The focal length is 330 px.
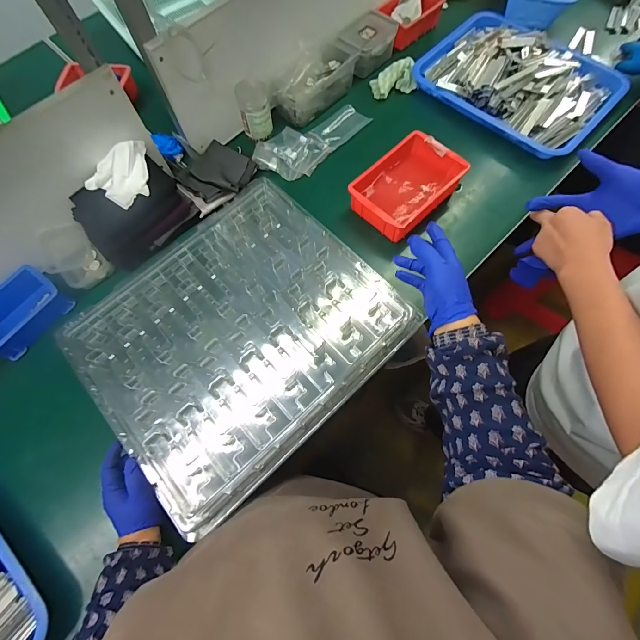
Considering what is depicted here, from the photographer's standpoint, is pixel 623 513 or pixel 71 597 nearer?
pixel 623 513

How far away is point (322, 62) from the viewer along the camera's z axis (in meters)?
0.730

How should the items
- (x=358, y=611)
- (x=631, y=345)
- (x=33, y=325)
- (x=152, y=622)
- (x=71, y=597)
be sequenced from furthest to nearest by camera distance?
(x=33, y=325) > (x=71, y=597) > (x=631, y=345) > (x=152, y=622) > (x=358, y=611)

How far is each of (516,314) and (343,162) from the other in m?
0.783

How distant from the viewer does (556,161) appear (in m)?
0.684

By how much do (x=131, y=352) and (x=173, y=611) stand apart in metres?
0.369

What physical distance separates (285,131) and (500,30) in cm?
53.2

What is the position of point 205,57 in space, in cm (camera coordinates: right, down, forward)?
(-20.0, -45.6, 57.2)

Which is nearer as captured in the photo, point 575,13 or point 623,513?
point 623,513

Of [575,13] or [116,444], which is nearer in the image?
[116,444]

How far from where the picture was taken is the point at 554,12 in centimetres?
80.6

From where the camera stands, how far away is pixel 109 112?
0.526 metres

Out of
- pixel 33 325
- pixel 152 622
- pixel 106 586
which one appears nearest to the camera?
pixel 152 622

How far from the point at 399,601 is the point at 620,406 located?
10.66 inches

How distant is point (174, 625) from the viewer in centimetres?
24.1

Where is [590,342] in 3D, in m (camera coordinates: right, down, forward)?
(0.295, 0.025, 0.362)

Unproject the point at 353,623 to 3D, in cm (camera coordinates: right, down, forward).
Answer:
(2.0, 18.4, 19.9)

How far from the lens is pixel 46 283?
0.605 metres

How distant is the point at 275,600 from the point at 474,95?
0.909 m

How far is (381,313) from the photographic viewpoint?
0.519 m

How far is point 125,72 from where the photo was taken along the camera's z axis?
2.444 feet

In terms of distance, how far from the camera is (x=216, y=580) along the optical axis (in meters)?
0.269

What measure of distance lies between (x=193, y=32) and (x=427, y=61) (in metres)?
0.508
